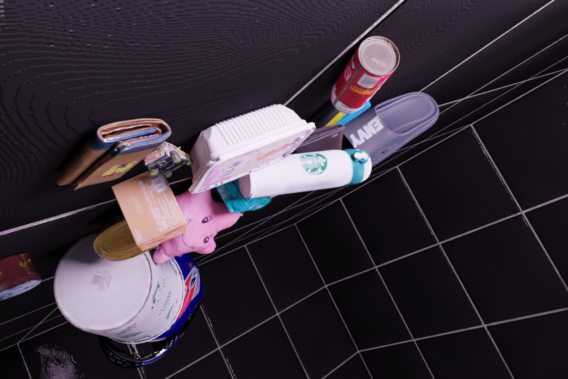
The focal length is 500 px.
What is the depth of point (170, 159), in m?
0.63
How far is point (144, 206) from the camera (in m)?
0.71
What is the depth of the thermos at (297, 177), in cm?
83.8
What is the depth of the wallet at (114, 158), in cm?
54.8
